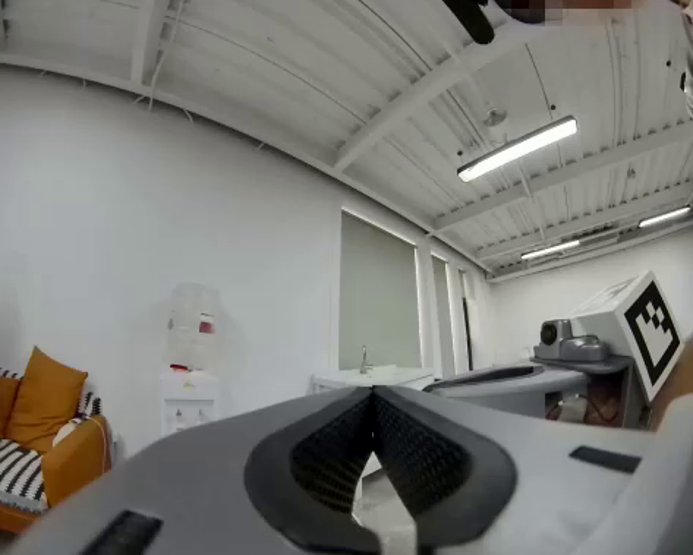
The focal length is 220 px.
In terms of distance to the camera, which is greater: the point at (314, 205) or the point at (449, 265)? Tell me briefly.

It's the point at (449, 265).

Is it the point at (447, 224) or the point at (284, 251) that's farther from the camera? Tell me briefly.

It would be the point at (447, 224).

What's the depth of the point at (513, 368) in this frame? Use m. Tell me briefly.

0.14 meters, roughly.

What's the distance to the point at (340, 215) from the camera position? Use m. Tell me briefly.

The camera is 2.36 meters from the point at (340, 215).

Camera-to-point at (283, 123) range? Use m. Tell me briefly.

I'd estimate 1.84 meters.

